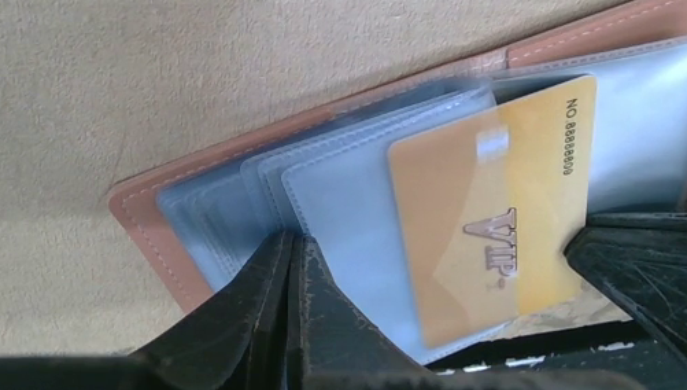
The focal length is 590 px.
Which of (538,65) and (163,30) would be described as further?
(538,65)

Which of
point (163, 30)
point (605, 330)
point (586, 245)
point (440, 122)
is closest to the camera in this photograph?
point (163, 30)

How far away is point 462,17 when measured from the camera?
0.133 m

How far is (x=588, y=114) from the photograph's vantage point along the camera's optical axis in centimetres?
14.8

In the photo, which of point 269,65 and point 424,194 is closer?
point 269,65

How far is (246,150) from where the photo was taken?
14.0 cm

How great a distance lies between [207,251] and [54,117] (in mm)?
49

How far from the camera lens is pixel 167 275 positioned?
0.163 metres

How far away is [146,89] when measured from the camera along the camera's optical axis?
0.124 metres

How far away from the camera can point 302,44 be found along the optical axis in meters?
0.127

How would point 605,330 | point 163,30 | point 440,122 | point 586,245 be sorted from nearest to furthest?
1. point 163,30
2. point 440,122
3. point 586,245
4. point 605,330

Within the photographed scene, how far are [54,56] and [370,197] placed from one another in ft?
0.253

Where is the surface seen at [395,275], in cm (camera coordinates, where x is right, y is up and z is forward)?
(1.4, -2.2, 16.5)

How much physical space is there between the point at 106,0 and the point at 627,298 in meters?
0.157

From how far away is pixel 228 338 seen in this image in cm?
8.2

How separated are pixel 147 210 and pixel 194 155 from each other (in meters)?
0.020

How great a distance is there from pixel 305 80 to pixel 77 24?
49 millimetres

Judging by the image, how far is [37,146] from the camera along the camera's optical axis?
12.7 centimetres

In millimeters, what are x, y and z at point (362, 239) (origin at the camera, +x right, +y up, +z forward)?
(5, -11, 153)

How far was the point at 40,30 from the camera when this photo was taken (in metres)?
0.109

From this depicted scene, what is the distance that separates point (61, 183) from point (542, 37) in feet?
0.390

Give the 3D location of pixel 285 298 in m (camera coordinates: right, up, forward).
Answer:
(-0.010, -0.017, 0.100)

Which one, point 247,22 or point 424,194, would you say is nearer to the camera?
point 247,22
